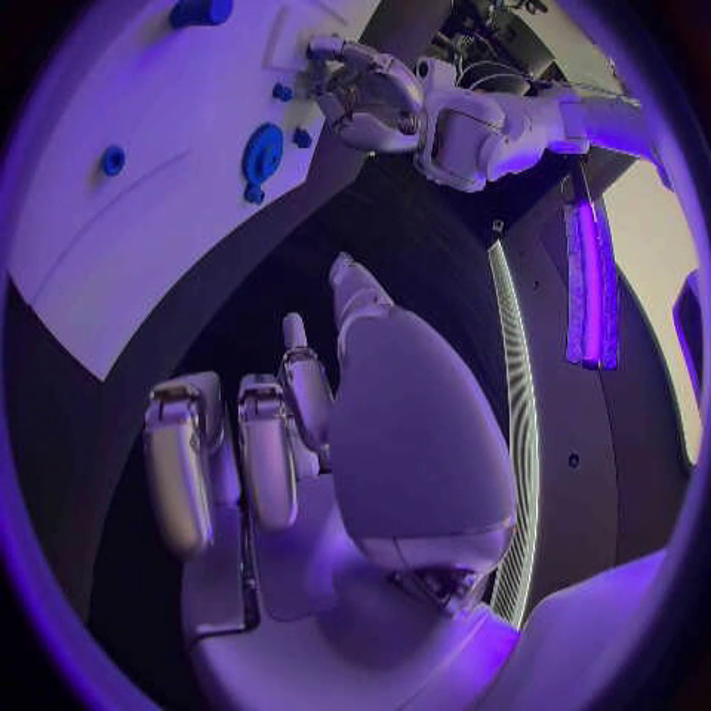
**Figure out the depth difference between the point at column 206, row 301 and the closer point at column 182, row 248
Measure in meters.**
0.103

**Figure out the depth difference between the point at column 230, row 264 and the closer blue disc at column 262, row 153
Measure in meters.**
0.105

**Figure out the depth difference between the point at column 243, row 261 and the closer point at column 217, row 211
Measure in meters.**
0.133

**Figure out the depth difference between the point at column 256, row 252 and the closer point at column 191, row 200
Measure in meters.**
0.205

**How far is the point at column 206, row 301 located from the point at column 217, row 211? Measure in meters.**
0.126

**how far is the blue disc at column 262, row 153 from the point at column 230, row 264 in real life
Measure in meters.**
0.153

